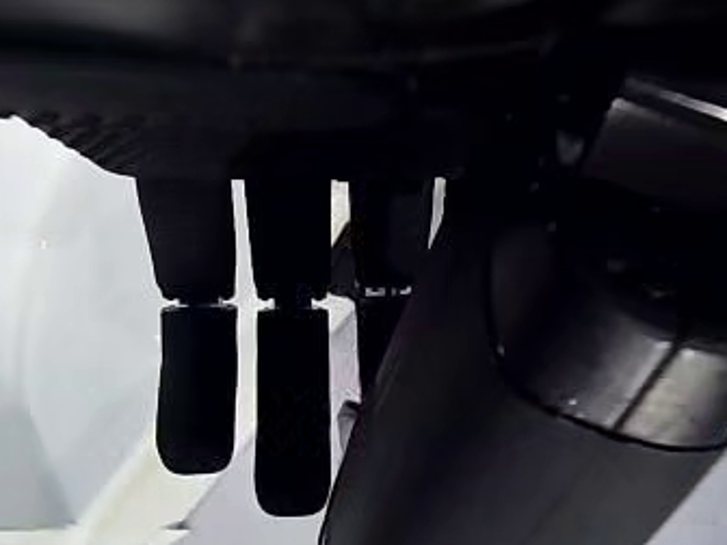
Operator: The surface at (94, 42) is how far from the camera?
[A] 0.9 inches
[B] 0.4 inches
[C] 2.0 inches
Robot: C
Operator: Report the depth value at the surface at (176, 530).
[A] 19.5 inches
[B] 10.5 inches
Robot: A
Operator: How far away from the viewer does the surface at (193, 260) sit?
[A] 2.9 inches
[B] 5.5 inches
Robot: B
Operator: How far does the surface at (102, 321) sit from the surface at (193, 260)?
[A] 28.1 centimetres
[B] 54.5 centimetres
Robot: A
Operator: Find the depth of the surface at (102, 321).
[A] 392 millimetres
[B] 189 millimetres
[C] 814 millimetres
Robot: A
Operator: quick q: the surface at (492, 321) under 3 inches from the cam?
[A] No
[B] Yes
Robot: B
